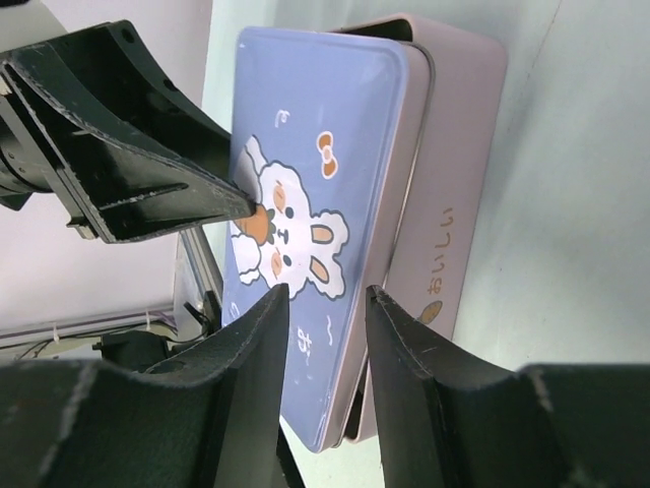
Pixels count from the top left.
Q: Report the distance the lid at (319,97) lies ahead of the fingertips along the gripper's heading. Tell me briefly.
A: Close to 2.4 inches.
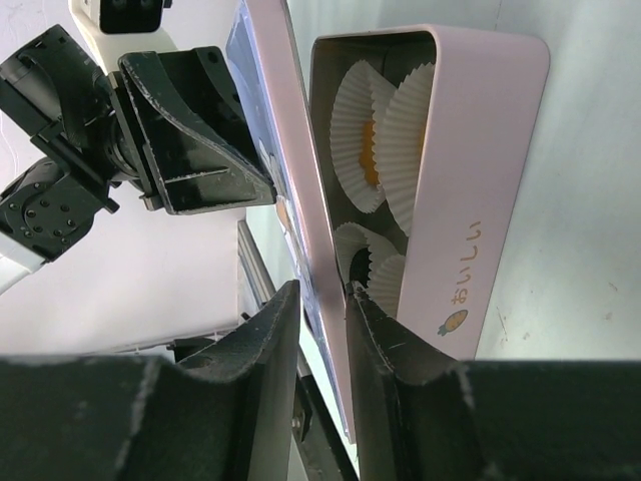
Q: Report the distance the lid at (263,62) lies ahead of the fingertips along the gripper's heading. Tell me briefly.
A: Close to 1.6 inches.
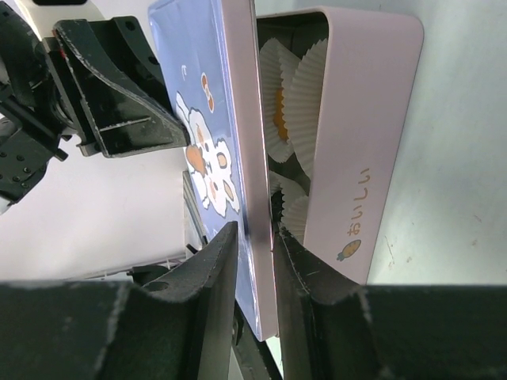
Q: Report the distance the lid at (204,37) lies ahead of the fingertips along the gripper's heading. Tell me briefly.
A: Close to 2.1 inches.
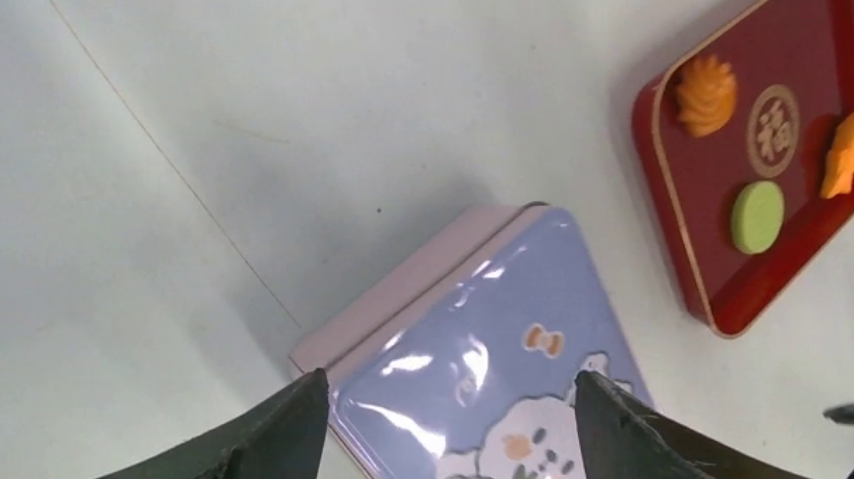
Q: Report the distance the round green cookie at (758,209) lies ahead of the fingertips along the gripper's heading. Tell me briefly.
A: Close to 7.2 inches.
